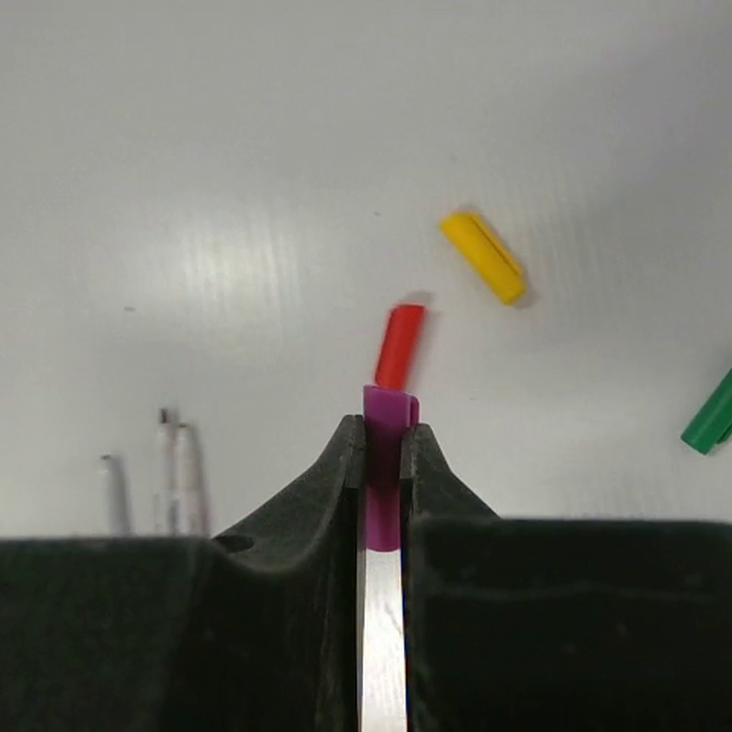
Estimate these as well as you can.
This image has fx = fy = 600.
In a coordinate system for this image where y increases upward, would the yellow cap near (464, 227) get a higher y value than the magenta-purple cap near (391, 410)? yes
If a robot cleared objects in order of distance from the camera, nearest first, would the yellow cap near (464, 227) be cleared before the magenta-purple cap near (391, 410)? no
